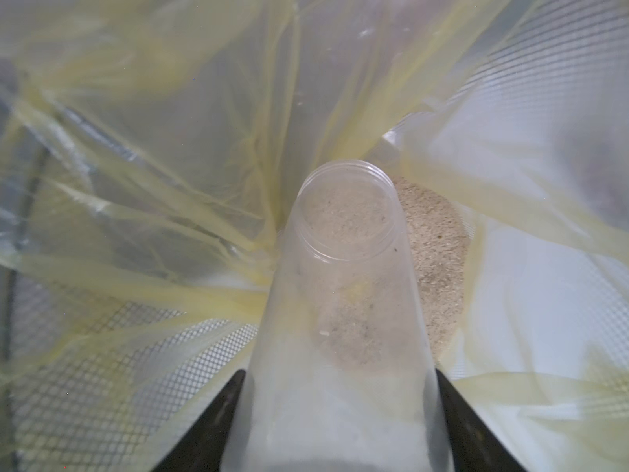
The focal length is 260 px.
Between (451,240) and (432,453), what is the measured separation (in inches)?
9.85

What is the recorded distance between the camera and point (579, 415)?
0.398 ft

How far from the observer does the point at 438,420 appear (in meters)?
0.077

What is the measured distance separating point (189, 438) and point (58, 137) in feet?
0.305

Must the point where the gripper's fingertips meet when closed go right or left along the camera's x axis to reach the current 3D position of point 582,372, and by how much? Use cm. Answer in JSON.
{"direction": "right", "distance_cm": 12.6}

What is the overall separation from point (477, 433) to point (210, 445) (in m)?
0.067

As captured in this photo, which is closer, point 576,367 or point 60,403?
point 60,403

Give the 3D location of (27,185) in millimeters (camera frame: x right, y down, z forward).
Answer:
(-92, -16, 94)

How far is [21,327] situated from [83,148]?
61 millimetres

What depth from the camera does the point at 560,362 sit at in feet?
0.427

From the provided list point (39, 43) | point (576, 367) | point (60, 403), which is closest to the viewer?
point (39, 43)

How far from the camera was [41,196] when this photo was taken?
0.317ft

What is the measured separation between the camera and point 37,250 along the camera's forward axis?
0.326 ft

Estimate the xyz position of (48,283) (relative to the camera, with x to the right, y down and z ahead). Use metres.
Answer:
(-0.094, 0.016, 0.103)

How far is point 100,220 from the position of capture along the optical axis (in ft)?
0.363

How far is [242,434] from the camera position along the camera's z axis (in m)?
0.070

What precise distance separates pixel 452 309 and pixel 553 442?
15.1 cm

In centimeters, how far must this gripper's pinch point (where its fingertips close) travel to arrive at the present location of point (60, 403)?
9.9

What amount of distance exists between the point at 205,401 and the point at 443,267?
0.242m

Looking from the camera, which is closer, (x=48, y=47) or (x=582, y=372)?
(x=48, y=47)

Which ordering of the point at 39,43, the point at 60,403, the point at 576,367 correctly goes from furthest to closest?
1. the point at 576,367
2. the point at 60,403
3. the point at 39,43

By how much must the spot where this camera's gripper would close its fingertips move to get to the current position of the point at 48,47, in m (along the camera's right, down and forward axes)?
(-0.072, -0.092, -0.027)

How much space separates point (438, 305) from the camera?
27.6 cm

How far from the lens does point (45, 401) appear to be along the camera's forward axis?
0.101 m

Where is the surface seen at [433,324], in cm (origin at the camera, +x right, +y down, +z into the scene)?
(12.9, 8.9, 27.7)

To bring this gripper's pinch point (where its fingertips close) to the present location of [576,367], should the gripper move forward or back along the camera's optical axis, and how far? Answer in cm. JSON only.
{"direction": "forward", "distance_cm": 2.8}
